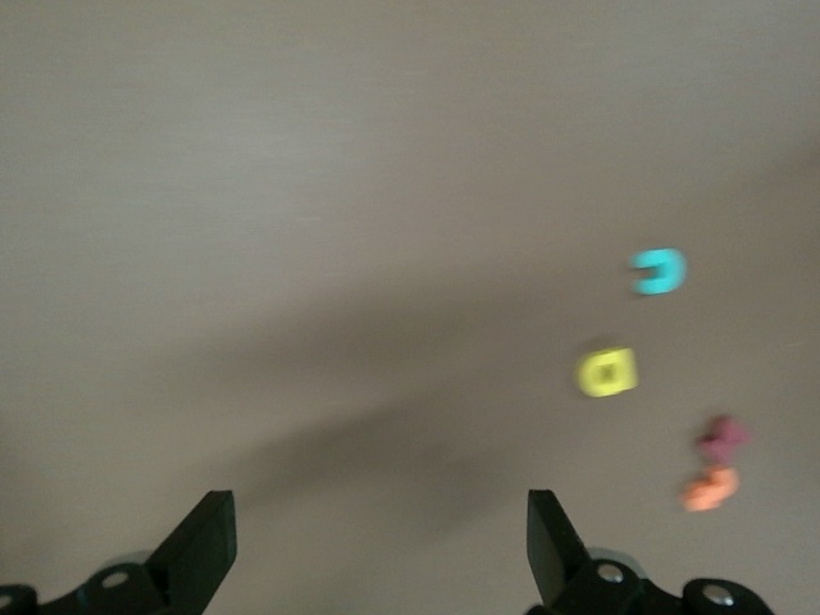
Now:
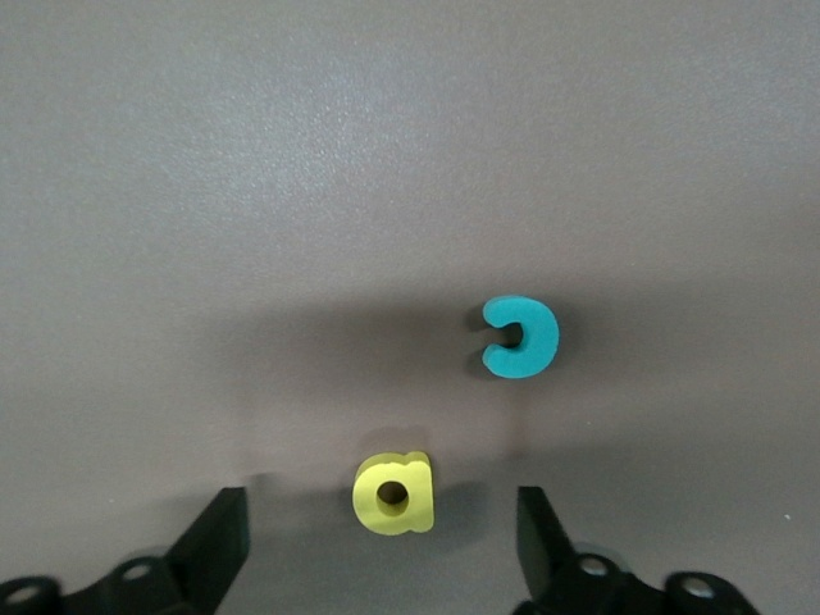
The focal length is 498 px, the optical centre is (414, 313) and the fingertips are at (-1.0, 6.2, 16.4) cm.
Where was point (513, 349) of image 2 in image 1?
[656, 278]
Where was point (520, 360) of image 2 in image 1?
[662, 283]
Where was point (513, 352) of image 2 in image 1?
[656, 280]
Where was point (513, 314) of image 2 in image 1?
[653, 260]
